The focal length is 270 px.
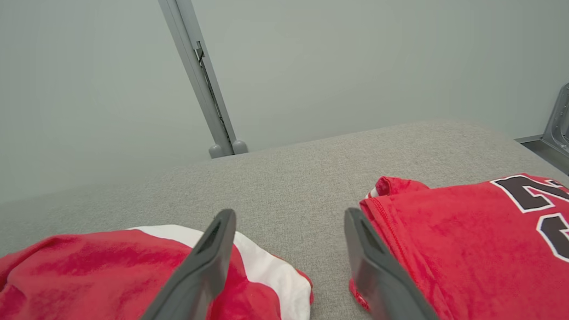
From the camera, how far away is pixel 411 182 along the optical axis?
10.07 inches

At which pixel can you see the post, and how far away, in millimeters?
(198, 67), 683 millimeters

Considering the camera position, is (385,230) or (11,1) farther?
(11,1)

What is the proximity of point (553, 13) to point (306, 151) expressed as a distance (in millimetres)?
716

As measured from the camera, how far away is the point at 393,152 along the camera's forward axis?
0.369 m

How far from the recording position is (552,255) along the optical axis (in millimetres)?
163

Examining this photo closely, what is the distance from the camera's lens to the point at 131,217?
335mm

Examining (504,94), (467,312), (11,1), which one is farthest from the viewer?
(504,94)

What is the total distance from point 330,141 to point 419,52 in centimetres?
41.2

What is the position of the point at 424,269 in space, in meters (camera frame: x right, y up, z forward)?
(0.094, -0.073, 0.172)

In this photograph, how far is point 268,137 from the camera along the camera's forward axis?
0.773 m

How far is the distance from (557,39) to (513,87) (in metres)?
0.135

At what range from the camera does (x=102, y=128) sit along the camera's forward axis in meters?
0.744

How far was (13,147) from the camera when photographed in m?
0.758

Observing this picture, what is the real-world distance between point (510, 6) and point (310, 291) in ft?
2.618

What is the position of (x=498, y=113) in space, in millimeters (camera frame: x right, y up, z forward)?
(596, 130, 756)

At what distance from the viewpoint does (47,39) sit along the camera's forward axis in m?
0.632

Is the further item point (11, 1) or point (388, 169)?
point (11, 1)
